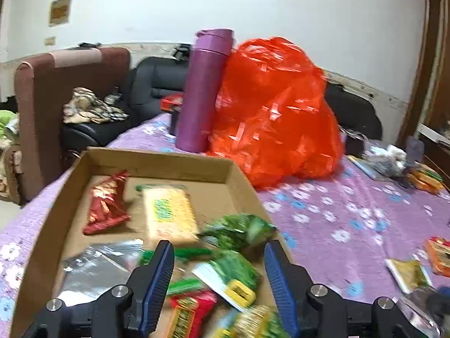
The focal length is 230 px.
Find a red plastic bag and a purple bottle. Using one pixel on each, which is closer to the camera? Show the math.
Red plastic bag: pixel (277, 111), depth ≈ 31.7 cm
Purple bottle: pixel (203, 89), depth ≈ 36.6 cm
Depths: 31.7 < 36.6
Closer to the camera: red plastic bag
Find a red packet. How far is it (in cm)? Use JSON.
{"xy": [107, 206], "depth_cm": 20.6}
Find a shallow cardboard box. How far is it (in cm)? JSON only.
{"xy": [160, 161], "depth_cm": 30.2}
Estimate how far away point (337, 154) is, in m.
0.383
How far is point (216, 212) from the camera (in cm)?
27.5
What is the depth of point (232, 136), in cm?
36.8
